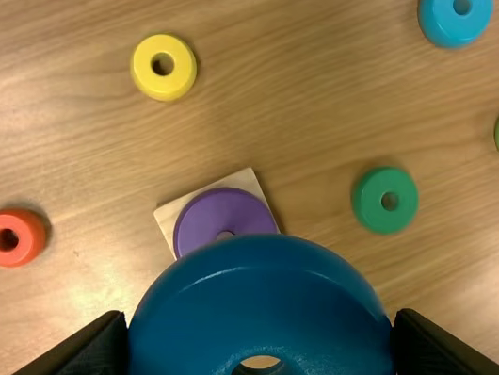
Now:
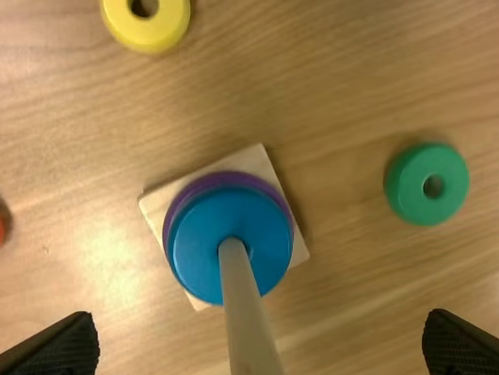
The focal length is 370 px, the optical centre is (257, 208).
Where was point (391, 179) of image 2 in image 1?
[355, 196]
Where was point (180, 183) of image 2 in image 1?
[186, 198]
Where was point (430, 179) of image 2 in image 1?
[387, 195]
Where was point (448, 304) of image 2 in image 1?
[413, 304]
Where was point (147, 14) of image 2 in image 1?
[164, 72]
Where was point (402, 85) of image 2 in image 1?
[361, 122]
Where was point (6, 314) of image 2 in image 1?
[40, 309]
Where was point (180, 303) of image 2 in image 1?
hidden
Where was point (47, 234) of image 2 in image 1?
[78, 241]
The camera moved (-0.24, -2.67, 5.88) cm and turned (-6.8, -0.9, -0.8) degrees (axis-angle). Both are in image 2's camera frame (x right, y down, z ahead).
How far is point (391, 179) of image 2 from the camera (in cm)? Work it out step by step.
In image 1: (355, 196)
Lens distortion: small
With the camera's turn undone = (355, 196) rotated by (6.8, 0.9, 0.8) degrees = (363, 153)
Shift in x = 363 - 391 = -28 px
Pixels from centre = 363 - 257 = 106 px
Depth = (focal length * move right - pixels from centre * move ahead) / shift = (370 * (-0.24) - 106 * 5.88) / (-28) = (-88.8 - 623.28) / (-28) = -712.08 / (-28) = 25.4 cm
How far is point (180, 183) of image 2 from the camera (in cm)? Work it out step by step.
In image 1: (186, 198)
Lens distortion: small
With the camera's turn undone = (186, 198) rotated by (6.8, 0.9, 0.8) degrees = (192, 153)
Shift in y = 153 - 183 = -30 px
Pixels from centre = 153 - 208 = -55 px
Depth = (focal length * move down - pixels from centre * move ahead) / shift = (370 * (-2.67) - (-55) * 5.88) / (-30) = (-987.9 - (-323.4)) / (-30) = -664.5 / (-30) = 22.1 cm
